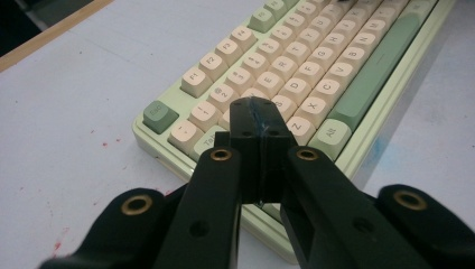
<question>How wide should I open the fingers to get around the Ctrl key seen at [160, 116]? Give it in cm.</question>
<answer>2.0</answer>
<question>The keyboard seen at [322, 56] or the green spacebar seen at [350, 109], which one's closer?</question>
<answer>green spacebar</answer>
